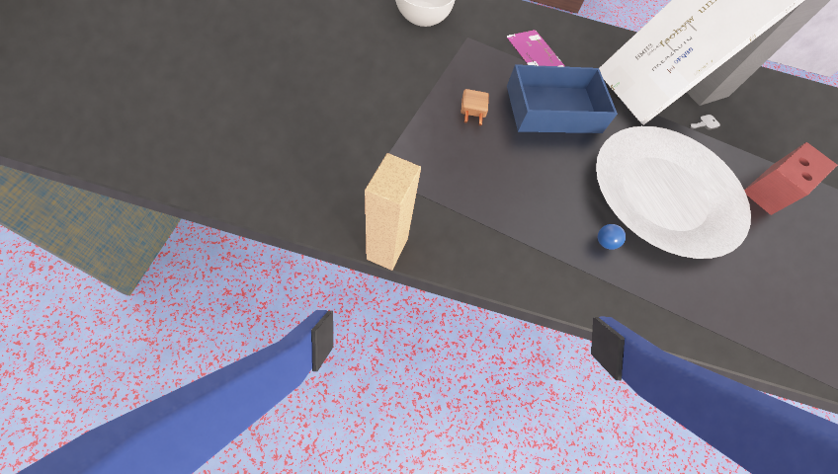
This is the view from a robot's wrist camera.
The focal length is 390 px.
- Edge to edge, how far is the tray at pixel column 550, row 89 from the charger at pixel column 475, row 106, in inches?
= 1.3
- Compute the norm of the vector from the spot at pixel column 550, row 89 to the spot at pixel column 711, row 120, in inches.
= 9.2
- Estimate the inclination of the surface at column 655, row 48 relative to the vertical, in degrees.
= 33
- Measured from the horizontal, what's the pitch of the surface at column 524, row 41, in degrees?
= 0
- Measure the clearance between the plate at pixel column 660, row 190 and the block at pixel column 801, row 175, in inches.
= 0.7
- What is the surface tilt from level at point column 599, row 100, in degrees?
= 90
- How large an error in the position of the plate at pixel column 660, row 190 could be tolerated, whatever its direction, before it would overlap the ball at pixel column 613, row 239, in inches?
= 0.4
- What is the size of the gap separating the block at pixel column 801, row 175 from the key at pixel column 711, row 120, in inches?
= 3.3
